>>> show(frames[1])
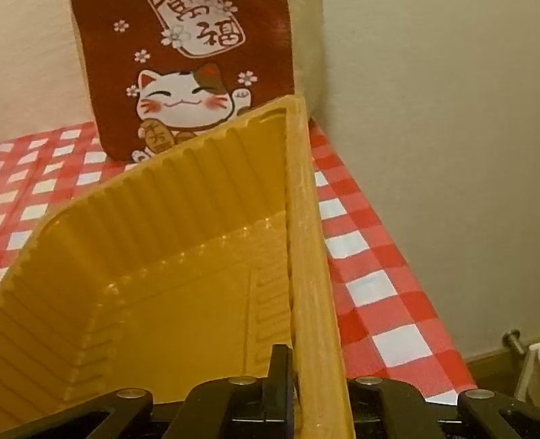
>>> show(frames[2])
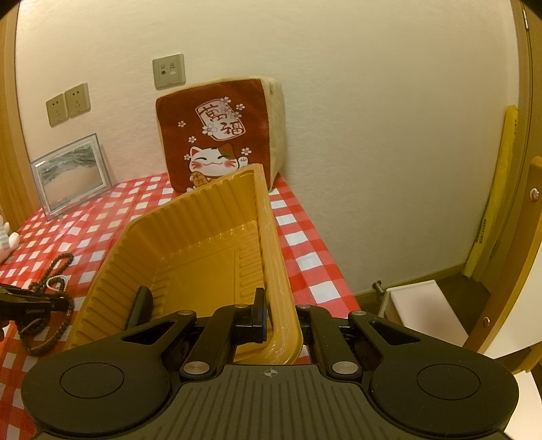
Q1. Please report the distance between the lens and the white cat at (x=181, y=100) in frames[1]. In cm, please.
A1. 49.2cm.

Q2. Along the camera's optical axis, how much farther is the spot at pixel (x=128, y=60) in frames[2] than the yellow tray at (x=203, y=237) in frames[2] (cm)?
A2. 13.9cm.

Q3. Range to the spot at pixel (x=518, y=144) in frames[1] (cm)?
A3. 81.7cm.

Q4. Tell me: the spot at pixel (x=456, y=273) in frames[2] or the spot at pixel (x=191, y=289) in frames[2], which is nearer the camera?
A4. The spot at pixel (x=191, y=289) in frames[2].

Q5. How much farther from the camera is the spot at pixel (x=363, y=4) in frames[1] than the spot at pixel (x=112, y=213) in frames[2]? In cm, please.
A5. 19.2cm.

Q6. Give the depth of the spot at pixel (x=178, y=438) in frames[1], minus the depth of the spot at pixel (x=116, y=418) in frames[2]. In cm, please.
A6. 3.9cm.

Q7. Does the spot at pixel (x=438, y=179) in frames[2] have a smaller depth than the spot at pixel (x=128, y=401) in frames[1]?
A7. No.

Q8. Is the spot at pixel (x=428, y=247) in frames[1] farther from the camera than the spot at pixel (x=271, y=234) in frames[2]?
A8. Yes.

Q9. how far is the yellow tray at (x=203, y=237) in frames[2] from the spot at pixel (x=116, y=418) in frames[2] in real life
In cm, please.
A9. 30.4cm.

